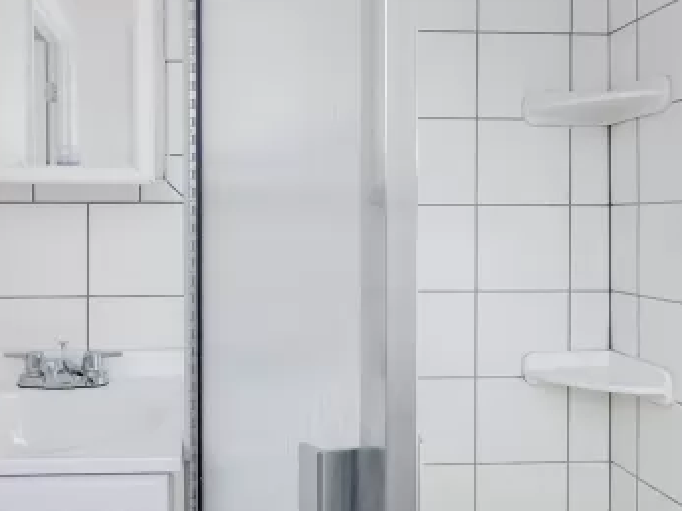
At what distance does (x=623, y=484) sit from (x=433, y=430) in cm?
40

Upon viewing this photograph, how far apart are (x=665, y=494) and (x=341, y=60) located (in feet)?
4.16

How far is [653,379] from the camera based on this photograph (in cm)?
129

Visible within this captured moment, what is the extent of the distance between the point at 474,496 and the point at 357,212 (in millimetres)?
1308

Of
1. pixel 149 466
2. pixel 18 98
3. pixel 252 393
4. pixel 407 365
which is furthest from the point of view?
pixel 18 98

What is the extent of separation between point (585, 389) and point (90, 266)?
1.06 meters

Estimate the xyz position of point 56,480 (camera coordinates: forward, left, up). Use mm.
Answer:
(875, 391, -307)

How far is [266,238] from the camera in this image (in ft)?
1.55

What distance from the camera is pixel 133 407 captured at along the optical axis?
1.22 m

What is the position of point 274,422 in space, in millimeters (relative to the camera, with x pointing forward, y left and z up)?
(459, 48, -116)

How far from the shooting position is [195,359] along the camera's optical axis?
2.13 feet

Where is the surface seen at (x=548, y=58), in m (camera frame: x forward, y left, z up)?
(1.46, -0.44, 0.43)

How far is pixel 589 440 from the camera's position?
149cm

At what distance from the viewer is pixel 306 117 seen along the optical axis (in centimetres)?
40

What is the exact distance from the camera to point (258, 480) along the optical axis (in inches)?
19.1

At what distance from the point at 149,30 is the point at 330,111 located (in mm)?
1066

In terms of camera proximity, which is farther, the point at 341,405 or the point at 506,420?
the point at 506,420

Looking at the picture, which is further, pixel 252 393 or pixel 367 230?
pixel 252 393

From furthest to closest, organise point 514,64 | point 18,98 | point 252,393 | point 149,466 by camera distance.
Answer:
1. point 514,64
2. point 18,98
3. point 149,466
4. point 252,393

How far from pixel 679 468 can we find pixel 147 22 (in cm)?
131

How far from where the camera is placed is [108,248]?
1.39m

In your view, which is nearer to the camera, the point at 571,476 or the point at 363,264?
the point at 363,264

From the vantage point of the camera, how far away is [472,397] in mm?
1474
